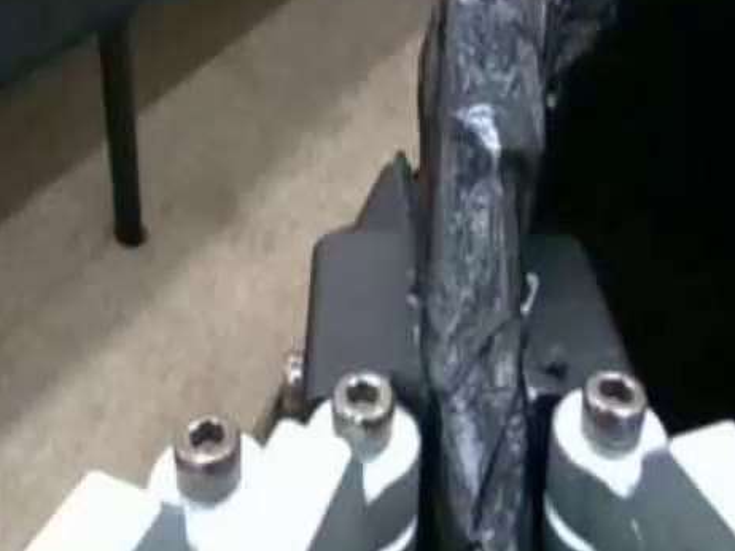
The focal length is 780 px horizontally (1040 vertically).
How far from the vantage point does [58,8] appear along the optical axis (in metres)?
0.52

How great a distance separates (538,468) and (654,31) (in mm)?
100

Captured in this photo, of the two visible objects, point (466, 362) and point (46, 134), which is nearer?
point (466, 362)

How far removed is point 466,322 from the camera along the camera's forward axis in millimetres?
98

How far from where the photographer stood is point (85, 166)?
76.8 cm

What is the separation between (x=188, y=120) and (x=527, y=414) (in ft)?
2.55

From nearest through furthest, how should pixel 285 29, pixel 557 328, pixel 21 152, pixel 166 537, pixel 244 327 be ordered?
pixel 166 537
pixel 557 328
pixel 244 327
pixel 21 152
pixel 285 29

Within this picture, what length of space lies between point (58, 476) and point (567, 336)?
0.54 metres

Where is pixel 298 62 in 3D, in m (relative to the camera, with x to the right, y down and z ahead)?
(-0.082, -0.190, 0.918)

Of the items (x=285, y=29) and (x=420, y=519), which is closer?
(x=420, y=519)

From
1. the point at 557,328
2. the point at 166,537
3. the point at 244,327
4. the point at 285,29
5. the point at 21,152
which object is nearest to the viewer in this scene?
the point at 166,537

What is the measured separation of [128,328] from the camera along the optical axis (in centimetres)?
65.8

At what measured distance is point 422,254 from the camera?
11.1 cm

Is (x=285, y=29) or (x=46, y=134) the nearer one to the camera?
(x=46, y=134)

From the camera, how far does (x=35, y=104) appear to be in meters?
0.81

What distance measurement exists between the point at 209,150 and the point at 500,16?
28.41 inches

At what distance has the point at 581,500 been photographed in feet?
0.29

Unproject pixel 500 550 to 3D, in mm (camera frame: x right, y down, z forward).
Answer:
(15, 24, 92)

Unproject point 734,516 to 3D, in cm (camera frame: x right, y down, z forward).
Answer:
(3.4, 1.7, 7.3)

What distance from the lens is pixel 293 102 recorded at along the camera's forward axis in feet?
2.86

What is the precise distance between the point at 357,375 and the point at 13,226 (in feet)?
2.27

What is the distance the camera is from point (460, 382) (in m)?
0.10
